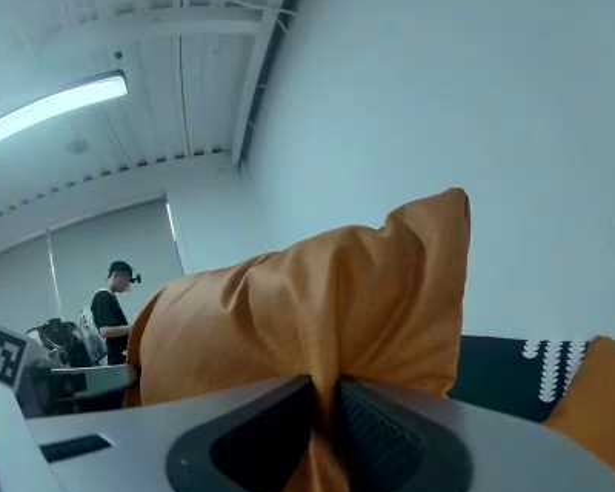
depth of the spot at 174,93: 69.3 inches
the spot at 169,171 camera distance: 106.1 inches
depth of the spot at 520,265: 20.3 inches
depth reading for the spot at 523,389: 16.5 inches
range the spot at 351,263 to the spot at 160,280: 119.2 inches
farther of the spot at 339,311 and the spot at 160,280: the spot at 160,280
